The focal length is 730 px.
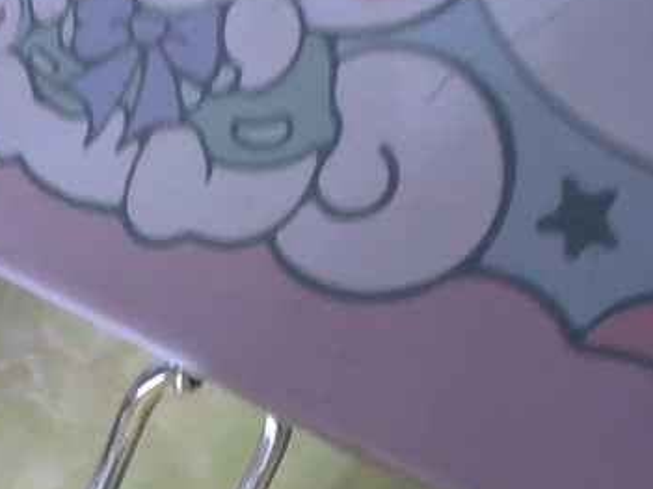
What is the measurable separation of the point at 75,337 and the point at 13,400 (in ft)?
0.070

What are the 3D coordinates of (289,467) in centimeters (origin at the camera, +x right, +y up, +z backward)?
(-0.7, -4.2, -13.6)

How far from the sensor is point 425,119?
5.7 cm

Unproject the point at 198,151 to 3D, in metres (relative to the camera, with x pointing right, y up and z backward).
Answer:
(-0.011, 0.008, -0.066)

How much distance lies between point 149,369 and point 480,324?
111 mm

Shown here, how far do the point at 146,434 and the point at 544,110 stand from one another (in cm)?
12.3

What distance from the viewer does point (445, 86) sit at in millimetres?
57

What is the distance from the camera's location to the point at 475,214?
0.174ft

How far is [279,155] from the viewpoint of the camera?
0.062 m

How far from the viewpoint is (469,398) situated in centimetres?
5.1

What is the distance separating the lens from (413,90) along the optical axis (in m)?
0.058

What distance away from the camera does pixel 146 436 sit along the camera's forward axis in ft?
0.497

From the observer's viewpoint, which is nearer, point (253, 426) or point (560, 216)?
point (560, 216)

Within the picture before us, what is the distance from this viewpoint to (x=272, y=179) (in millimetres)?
61

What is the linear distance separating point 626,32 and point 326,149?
2.4 centimetres

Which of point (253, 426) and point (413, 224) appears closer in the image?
point (413, 224)

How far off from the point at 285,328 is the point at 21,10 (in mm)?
51

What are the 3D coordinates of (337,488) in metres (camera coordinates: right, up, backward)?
(0.002, -0.045, -0.130)

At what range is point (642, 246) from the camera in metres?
0.048
